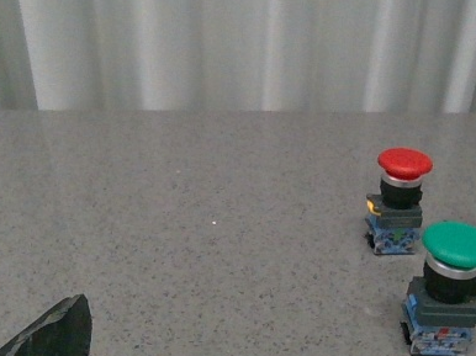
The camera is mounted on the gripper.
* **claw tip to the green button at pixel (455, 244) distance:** 7.1 inches
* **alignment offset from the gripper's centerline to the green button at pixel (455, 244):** 4.0 inches right and 3.1 inches down
